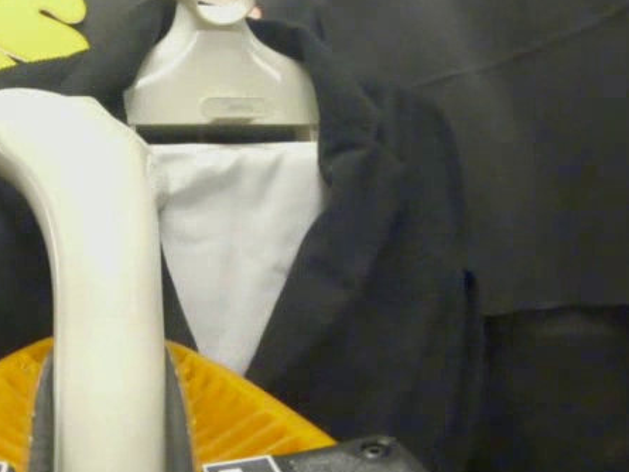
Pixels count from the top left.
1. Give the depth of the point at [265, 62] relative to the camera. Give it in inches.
11.8in
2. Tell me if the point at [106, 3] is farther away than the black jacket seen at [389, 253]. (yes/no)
Yes
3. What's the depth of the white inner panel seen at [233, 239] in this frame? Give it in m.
0.266m
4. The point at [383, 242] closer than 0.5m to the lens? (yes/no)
Yes
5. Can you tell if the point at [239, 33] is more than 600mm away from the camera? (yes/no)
No
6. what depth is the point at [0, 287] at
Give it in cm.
19.0cm
